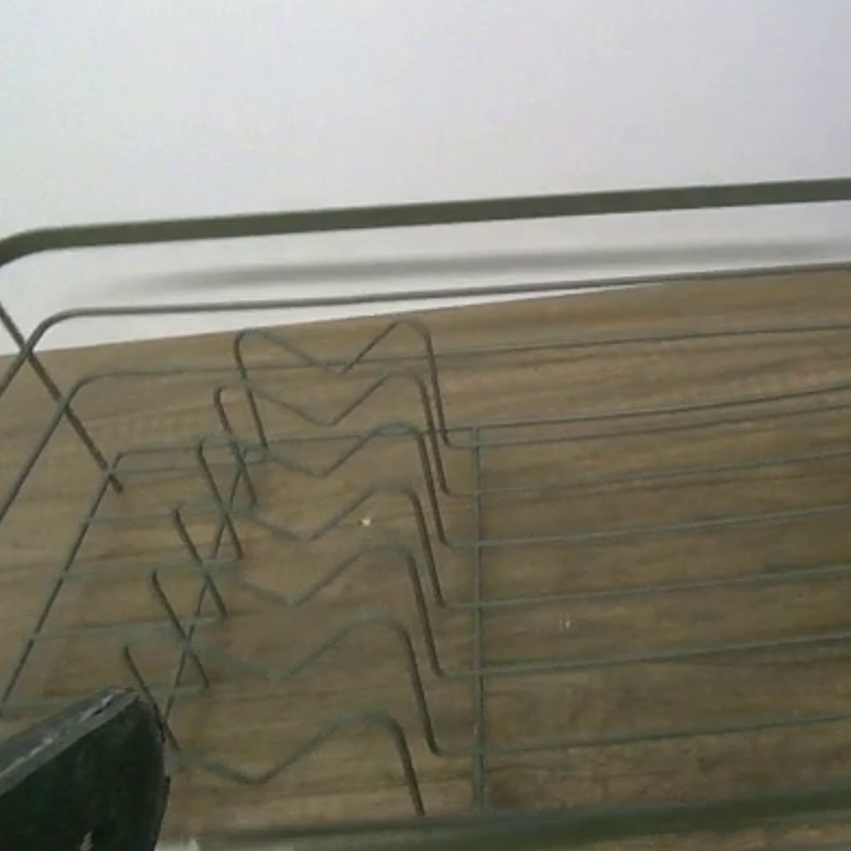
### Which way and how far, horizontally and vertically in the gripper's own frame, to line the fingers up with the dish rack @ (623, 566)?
To line the gripper up with the dish rack @ (623, 566) in its own frame, it should move 2.8 centimeters to the right and 12.6 centimeters down.

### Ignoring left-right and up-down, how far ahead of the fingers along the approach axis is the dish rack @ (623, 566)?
The forward offset of the dish rack from the gripper's fingertips along the approach axis is 22.5 centimeters.

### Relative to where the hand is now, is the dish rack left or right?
Horizontally, the dish rack is offset from the gripper to the right.

